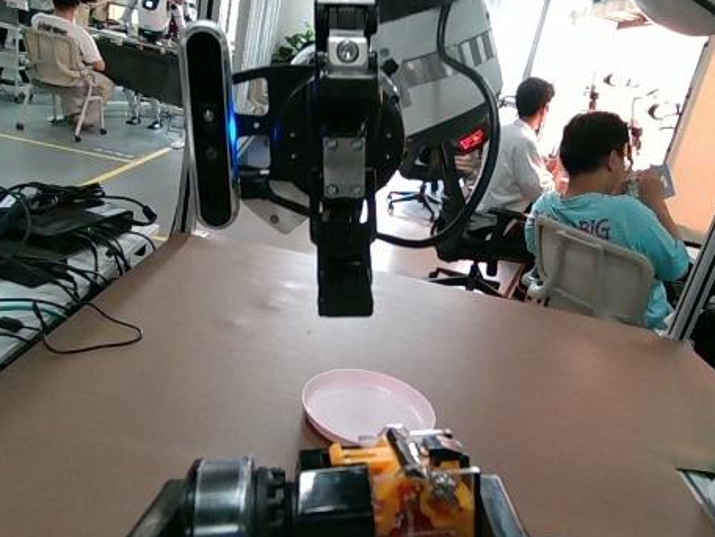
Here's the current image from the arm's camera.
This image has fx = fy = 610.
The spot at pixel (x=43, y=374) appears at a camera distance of 0.800 m.
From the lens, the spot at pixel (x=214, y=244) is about 1.434 m away.
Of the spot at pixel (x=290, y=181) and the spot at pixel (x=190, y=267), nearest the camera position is the spot at pixel (x=290, y=181).
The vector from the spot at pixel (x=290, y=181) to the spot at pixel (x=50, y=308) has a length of 0.766 m.
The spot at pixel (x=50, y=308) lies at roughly 0.953 m from the camera.
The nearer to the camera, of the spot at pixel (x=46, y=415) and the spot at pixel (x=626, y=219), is the spot at pixel (x=46, y=415).
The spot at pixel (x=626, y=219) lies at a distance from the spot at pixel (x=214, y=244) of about 1.354 m.
